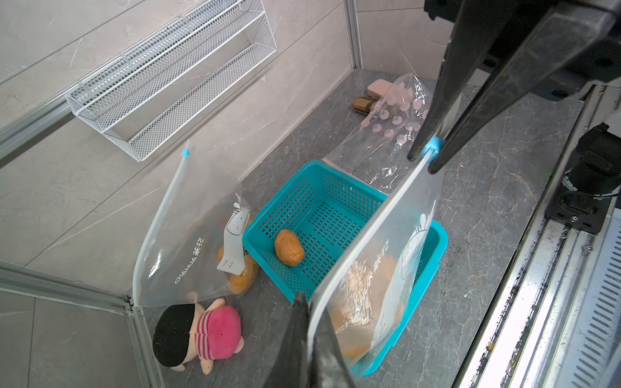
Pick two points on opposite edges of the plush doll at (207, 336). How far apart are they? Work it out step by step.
True size ≈ 16.9 cm
Opposite edges: (153, 345), (240, 332)
Size in the image = √((240 - 153)² + (345 - 332)²) = 88 px
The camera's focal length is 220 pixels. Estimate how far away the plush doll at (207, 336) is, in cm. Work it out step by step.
Distance from the camera = focal length · true size / size in the image = 220 · 16.9 / 88 = 42.2 cm
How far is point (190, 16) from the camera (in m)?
0.503
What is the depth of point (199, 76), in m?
0.579
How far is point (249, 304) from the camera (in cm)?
51.1
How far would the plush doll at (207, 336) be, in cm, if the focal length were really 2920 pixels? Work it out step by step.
Distance from the camera = focal length · true size / size in the image = 2920 · 16.9 / 88 = 560.8 cm
